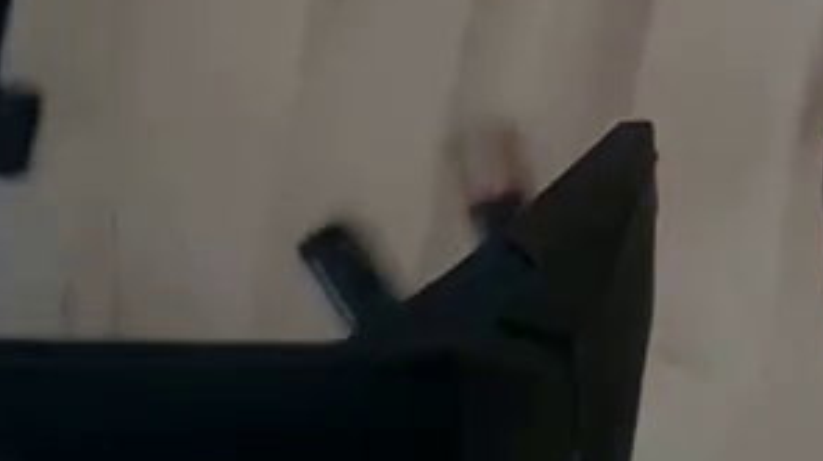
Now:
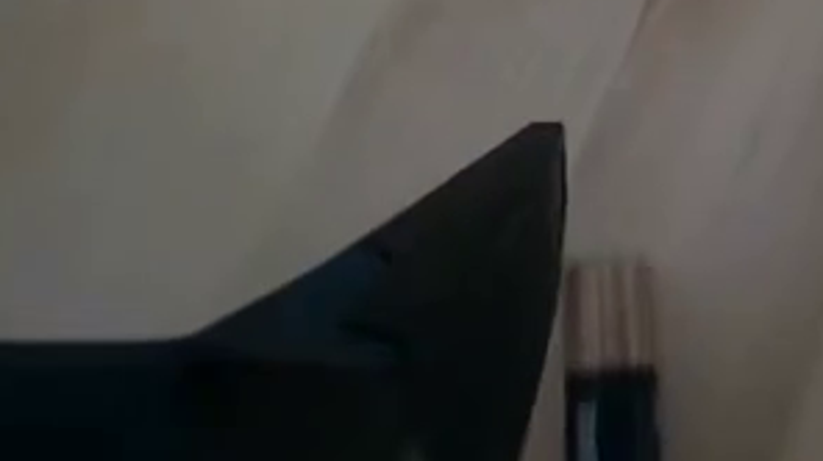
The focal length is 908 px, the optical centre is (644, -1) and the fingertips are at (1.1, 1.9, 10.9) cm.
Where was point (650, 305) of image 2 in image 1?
[512, 153]
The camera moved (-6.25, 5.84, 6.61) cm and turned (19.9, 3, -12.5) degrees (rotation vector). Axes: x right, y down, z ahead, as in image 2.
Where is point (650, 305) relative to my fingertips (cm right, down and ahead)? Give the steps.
In image 1: (512, 153)
Lens distortion: small
Without the rotation = (512, 153) rotated by (-19.9, -3, 12.5) degrees = (371, 469)
Parallax in x = 371 − 650 = -279 px
Pixels from centre = 371 − 644 = -273 px
Depth = (focal length × move right − pixels from centre × move ahead) / parallax = (908 × (-6.25) − (-273) × 6.61) / (-279) = (-5675 − (-1804.53)) / (-279) = -3870.47 / (-279) = 13.9 cm
Right of the camera = (x − centre x) × depth / focal length = (650 − 644) × 13.9 / 908 = 0.1 cm
Down from the camera = (y − centre y) × depth / focal length = (305 − (-1)) × 13.9 / 908 = 4.7 cm
Offset = (right, down, depth) − fingertips = (0.1, 4.7, 13.9) − (1.1, 1.9, 10.9) = (-1.0, 2.8, 3.0) cm
Is that point where the fingertips would close? no
